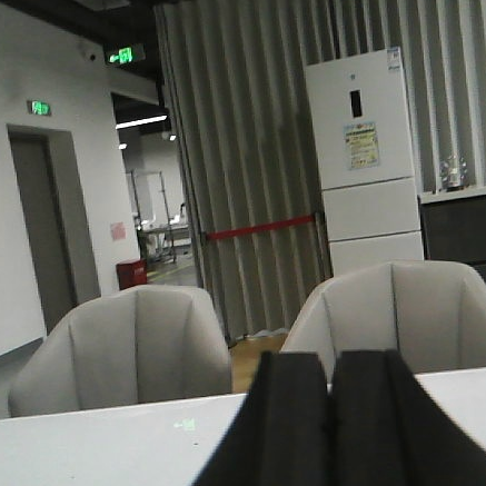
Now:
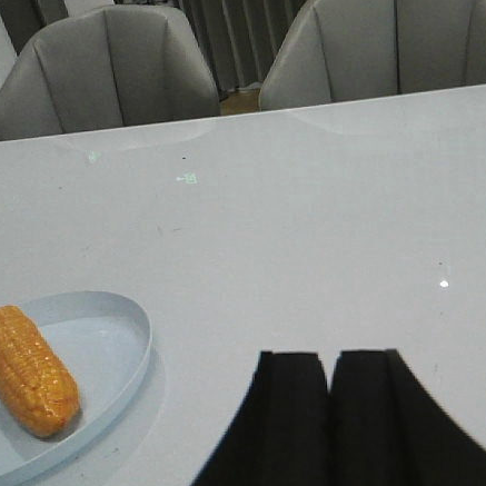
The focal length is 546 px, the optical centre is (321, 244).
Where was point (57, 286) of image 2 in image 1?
out of view
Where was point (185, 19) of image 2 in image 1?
[208, 297]
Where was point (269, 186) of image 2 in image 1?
hidden
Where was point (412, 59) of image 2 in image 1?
[410, 337]
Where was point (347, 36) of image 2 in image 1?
[351, 317]
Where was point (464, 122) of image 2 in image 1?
[463, 411]
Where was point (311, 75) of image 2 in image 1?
[319, 351]
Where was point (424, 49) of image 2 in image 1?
[421, 329]
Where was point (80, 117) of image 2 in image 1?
[99, 386]
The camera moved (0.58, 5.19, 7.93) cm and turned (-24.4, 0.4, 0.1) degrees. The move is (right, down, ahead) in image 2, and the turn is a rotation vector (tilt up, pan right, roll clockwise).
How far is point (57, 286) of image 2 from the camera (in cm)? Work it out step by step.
Same point in image 1: out of view, so can't triangulate
Depth ≈ 50.3 cm
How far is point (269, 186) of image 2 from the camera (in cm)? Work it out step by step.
Same point in image 1: hidden, so can't triangulate
Depth ≈ 62.9 cm
